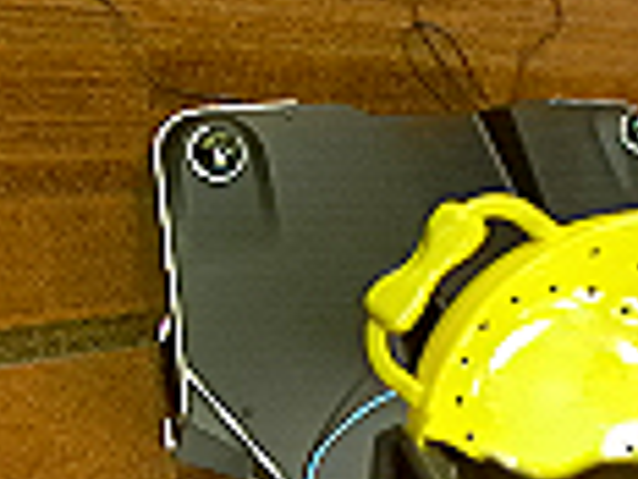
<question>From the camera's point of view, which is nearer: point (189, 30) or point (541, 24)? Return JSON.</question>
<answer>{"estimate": "point (189, 30)"}</answer>
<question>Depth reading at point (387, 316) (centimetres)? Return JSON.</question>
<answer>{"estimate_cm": 14.9}</answer>
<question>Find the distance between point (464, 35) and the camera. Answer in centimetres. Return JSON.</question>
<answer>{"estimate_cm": 98.0}</answer>
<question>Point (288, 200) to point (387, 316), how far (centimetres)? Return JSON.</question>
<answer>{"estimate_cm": 33.7}</answer>
